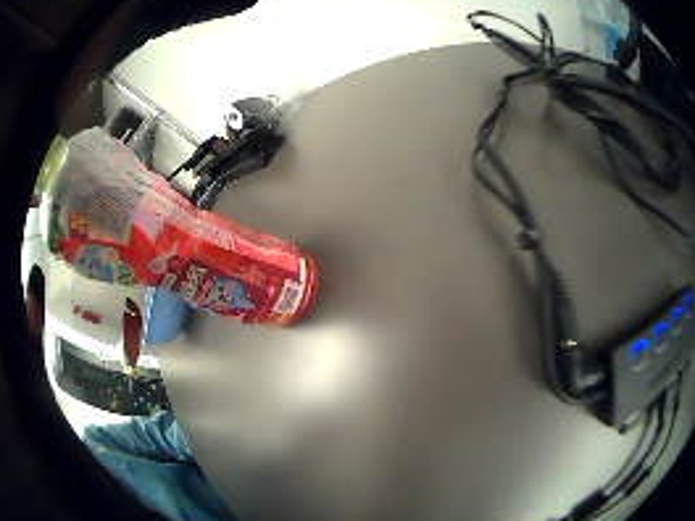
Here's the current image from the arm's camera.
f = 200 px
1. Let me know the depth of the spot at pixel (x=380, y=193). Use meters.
around 0.142 m
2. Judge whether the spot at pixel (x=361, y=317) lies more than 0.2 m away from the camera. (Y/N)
N
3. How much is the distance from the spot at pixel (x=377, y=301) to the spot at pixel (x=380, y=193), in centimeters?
around 7.9 cm
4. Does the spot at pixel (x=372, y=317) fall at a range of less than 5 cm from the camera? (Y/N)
N
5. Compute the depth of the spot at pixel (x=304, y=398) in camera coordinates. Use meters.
around 0.118 m
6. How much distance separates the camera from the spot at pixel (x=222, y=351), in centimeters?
around 18.7 cm
